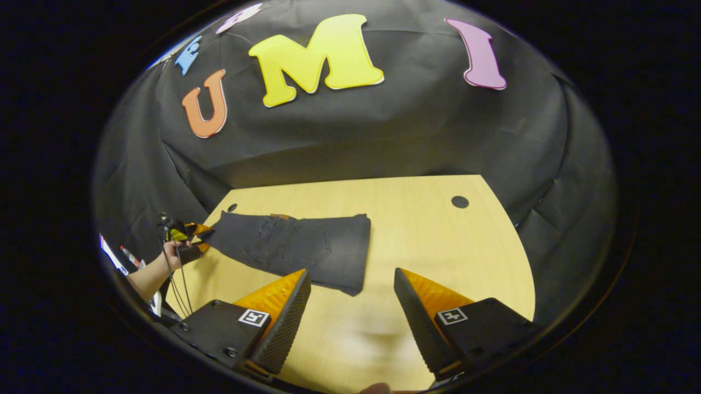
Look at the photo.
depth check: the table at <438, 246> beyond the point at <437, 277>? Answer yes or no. yes
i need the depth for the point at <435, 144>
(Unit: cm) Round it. 45 cm
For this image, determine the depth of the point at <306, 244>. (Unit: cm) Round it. 42 cm
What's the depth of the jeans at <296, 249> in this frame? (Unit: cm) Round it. 41 cm
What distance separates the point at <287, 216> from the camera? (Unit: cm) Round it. 51 cm
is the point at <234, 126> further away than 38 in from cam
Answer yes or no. no
